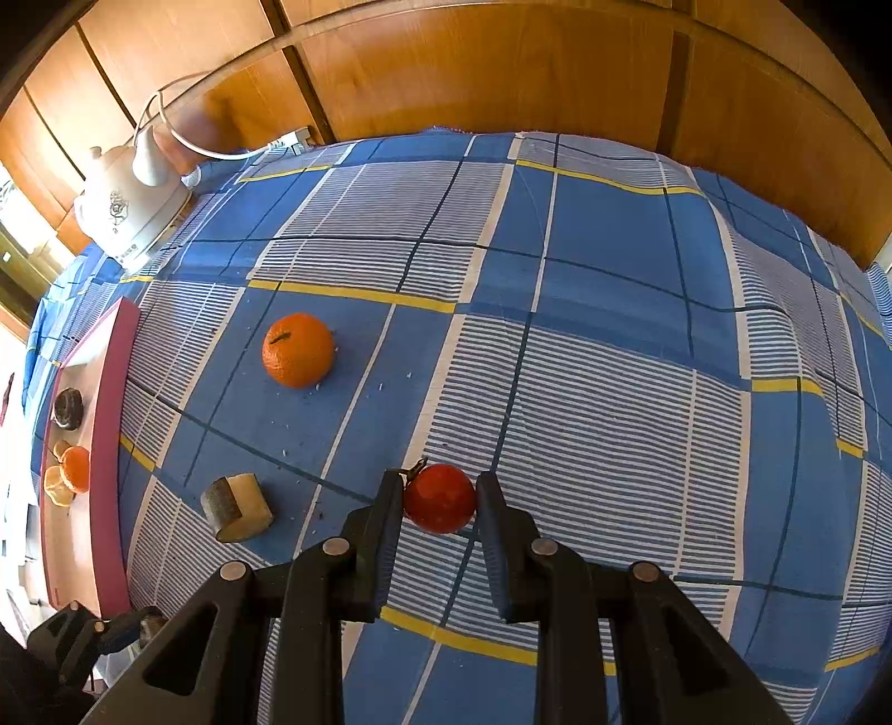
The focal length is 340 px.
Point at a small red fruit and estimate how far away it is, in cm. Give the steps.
Location: (441, 498)
Endpoints: (433, 463), (445, 534)
Size in the image = sqrt((445 - 433)^2 + (534 - 463)^2) = 72 px
Physical size ≈ 2.6 cm
Distance = focal length * physical size / size in the image = 340 * 2.6 / 72 = 12.3 cm
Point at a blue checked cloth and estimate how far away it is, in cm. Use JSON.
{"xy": [614, 268], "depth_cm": 17.8}
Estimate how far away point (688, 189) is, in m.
0.18
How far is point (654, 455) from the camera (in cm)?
13.5
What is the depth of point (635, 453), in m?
0.14
